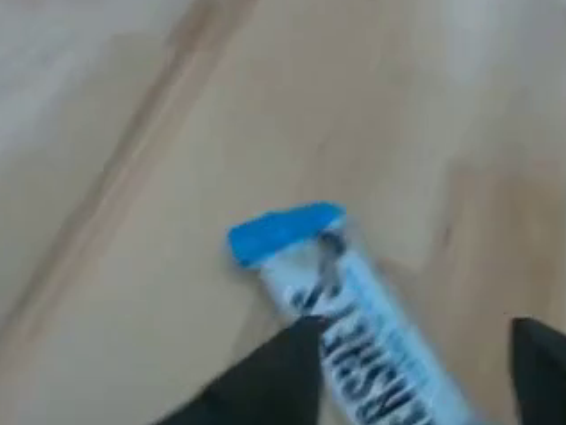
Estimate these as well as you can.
What's the distance from my viewpoint to pixel (311, 372)?
1: 8.9 cm
2: 4.8 cm
Answer: 1
What's the distance from my viewpoint to pixel (15, 213)?
1: 28.6 cm
2: 17.4 cm
3: 10.6 cm
Answer: 2
What's the distance from my viewpoint to pixel (2, 318)?
1: 15.5 cm
2: 30.9 cm
Answer: 1
What's the distance from my viewpoint to pixel (90, 402)?
1: 27.7 cm
2: 7.3 cm
3: 14.2 cm
Answer: 3
